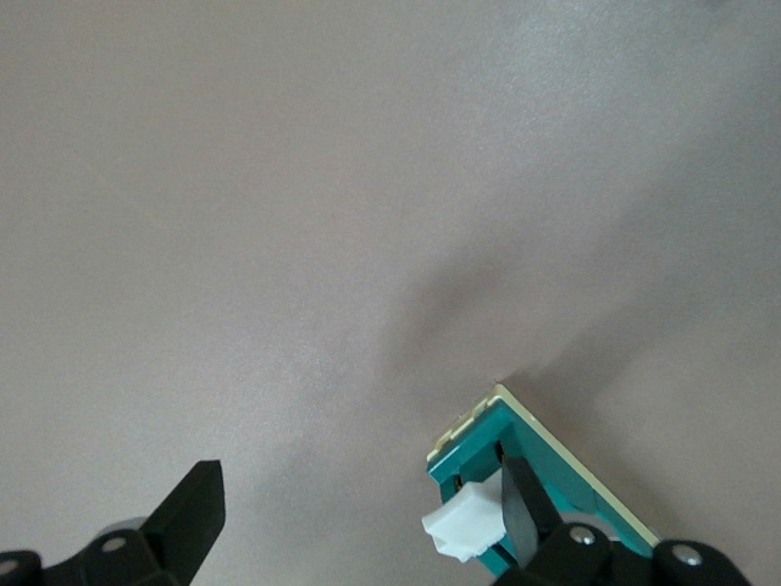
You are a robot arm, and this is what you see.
Q: lateral offset of the lever at <465, 524> from the end effector's fingertips.
A) 36 mm right
B) 36 mm left
Answer: A
